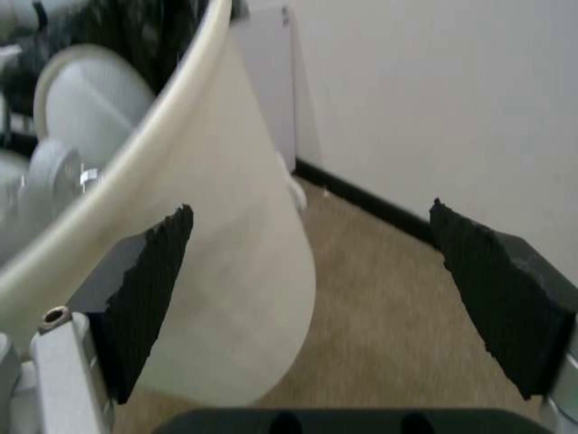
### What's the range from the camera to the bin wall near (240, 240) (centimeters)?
Roughly 19.9 cm from the viewpoint.

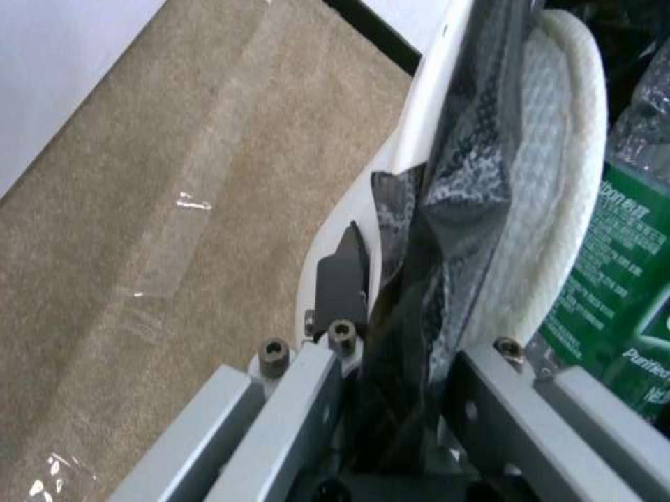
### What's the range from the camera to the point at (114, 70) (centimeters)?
Roughly 51.5 cm from the viewpoint.

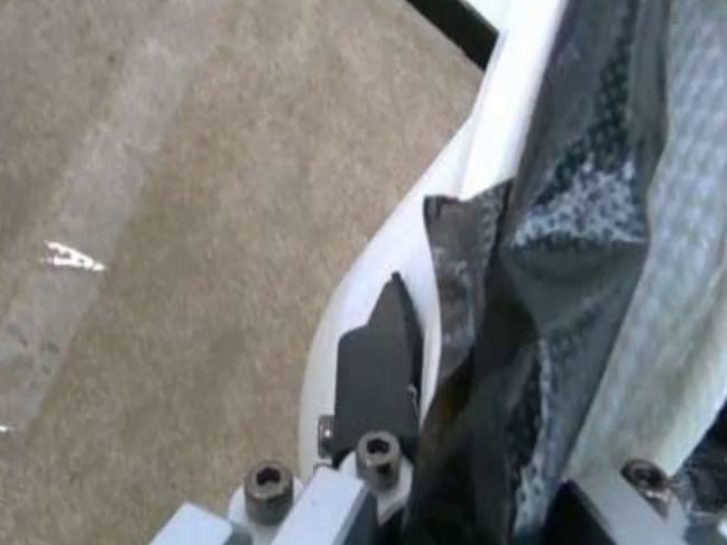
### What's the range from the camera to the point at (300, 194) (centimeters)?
Roughly 60.6 cm from the viewpoint.

